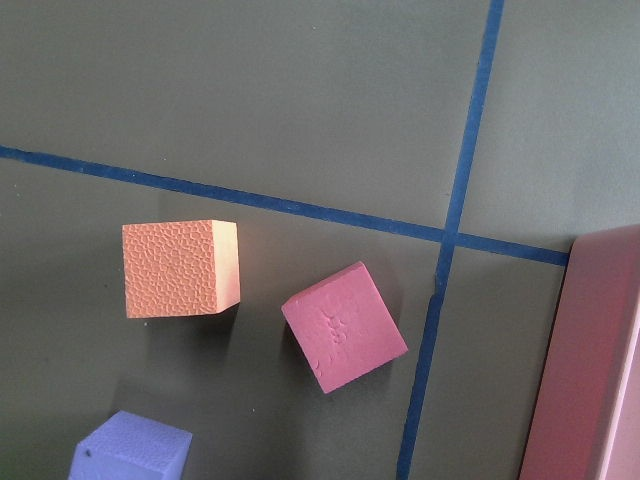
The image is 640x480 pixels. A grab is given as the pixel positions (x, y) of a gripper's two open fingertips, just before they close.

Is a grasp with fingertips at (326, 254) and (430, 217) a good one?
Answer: No

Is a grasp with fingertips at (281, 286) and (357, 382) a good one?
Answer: Yes

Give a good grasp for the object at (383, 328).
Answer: [[292, 347], [397, 293]]

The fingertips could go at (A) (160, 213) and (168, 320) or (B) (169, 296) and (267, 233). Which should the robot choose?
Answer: A

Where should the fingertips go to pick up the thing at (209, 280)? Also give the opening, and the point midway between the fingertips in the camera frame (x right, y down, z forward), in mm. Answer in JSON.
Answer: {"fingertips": [[183, 321], [192, 211]], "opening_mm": 78, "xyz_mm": [-93, 20, 323]}

